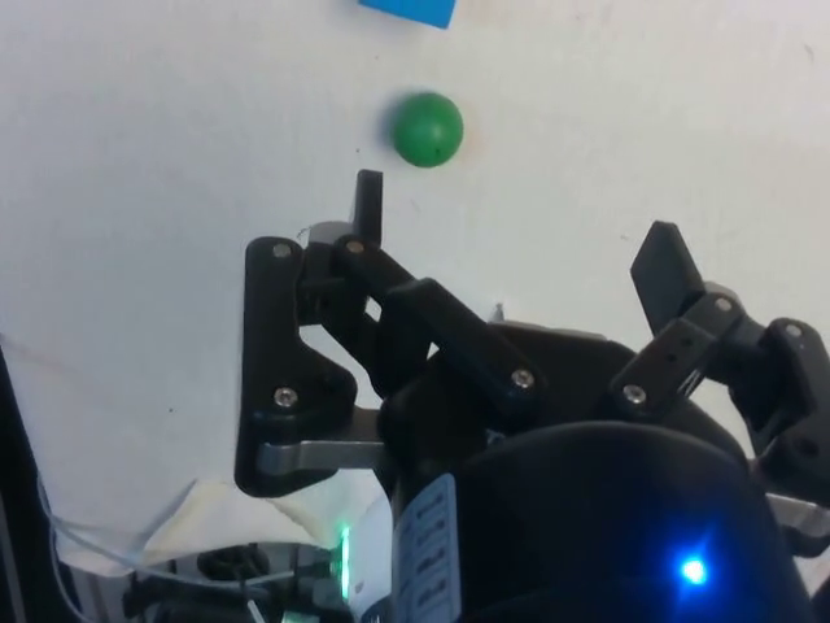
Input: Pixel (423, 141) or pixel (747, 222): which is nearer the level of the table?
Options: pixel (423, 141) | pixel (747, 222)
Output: pixel (747, 222)
